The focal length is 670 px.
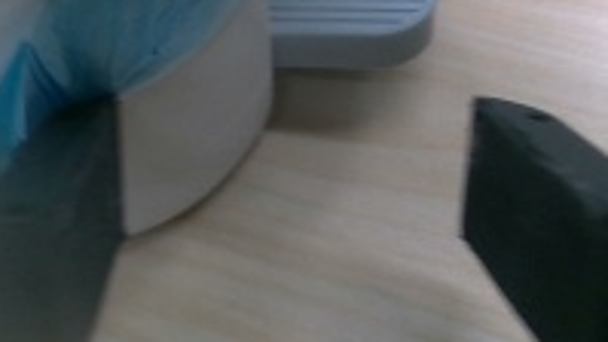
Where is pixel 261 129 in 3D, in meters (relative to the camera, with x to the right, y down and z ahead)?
(-0.010, -0.010, 0.154)

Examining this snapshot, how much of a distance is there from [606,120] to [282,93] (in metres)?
0.073

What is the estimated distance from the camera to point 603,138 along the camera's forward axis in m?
0.152

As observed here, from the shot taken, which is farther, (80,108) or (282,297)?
(282,297)

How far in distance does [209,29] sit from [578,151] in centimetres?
5.2

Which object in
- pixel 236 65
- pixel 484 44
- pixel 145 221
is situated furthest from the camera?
pixel 484 44

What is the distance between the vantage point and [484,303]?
133 mm

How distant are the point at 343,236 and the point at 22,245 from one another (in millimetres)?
84

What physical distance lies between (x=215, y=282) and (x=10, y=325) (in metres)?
0.072

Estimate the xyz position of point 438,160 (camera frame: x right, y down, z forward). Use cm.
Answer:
(2.9, -0.3, 15.0)

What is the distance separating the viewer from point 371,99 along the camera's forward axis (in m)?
0.160

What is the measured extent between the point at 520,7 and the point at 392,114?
0.049 metres

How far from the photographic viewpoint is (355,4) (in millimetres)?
140

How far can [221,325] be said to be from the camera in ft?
0.433

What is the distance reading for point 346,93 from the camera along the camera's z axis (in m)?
0.161

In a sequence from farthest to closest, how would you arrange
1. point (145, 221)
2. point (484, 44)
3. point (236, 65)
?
point (484, 44)
point (145, 221)
point (236, 65)

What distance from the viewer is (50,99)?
8.6 cm

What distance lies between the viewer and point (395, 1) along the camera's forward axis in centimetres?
14.0

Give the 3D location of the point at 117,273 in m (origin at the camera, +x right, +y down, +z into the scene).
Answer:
(-0.039, 0.021, 0.138)

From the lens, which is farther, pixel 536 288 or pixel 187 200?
pixel 187 200

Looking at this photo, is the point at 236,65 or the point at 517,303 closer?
the point at 517,303

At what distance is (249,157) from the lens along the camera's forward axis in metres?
0.152

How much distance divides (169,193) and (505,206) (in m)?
0.066
